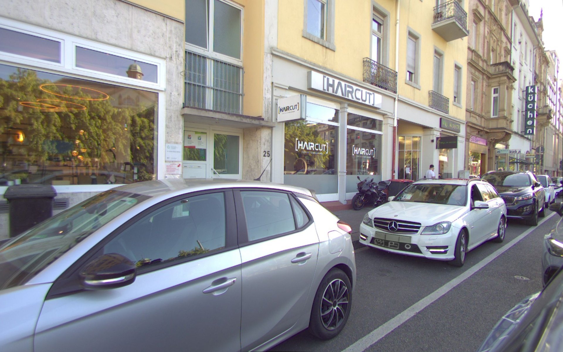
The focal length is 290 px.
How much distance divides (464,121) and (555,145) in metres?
42.7

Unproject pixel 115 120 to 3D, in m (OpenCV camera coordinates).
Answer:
(-5.42, -1.67, 9.72)

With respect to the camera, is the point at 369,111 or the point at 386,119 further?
the point at 386,119

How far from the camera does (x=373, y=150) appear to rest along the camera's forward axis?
11.6 metres

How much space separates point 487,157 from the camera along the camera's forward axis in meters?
21.2

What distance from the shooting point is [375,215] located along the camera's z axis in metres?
5.53

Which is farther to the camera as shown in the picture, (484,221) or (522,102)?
(522,102)

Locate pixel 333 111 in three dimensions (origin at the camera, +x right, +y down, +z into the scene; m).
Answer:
(1.94, -2.04, 10.11)

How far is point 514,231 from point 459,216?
4298mm

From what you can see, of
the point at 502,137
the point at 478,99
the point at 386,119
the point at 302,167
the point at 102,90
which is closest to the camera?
the point at 102,90

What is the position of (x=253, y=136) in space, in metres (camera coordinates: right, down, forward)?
(-0.68, -0.94, 8.00)

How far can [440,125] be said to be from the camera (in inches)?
608

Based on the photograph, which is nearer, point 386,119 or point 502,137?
point 386,119

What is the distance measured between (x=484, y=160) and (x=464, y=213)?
2015 cm

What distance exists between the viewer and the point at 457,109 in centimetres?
1695

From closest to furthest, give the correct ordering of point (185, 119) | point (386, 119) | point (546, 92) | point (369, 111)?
point (185, 119), point (369, 111), point (386, 119), point (546, 92)

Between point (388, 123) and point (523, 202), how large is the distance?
5.17 m

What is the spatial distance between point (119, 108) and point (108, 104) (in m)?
1.68

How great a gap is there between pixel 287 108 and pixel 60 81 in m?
4.91

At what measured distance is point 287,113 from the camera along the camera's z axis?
7680 millimetres

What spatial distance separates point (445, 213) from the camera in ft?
16.2

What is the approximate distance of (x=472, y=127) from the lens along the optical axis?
1858 cm

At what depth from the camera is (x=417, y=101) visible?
13.3 metres
